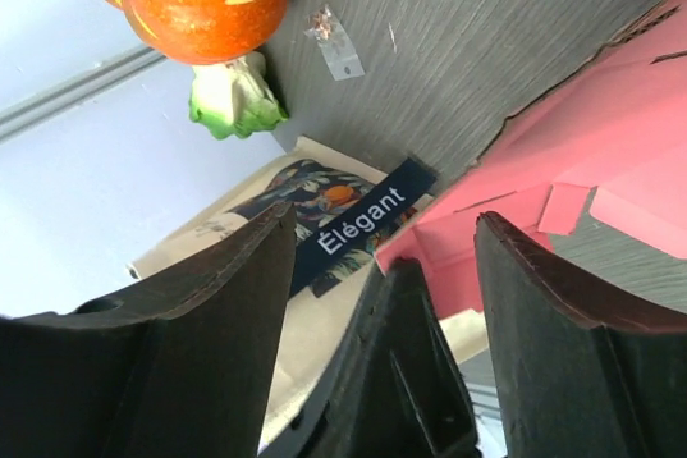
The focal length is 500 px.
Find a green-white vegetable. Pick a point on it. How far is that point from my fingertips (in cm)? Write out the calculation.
Where the fingertips would meet: at (384, 221), depth: about 14.9 cm
Green-white vegetable: at (233, 100), depth: about 57.3 cm
Ahead = object depth - fingertip depth = 57.3 - 14.9 = 42.4 cm
Right of the fingertips: about -18.0 cm
Down from the fingertips: about -8.7 cm
Total distance = sqrt(ahead^2 + right^2 + down^2) = sqrt(42.4^2 + (-18.0)^2 + (-8.7)^2) = 46.9 cm
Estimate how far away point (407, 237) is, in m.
0.207
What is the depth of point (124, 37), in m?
0.749
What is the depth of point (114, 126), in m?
0.769
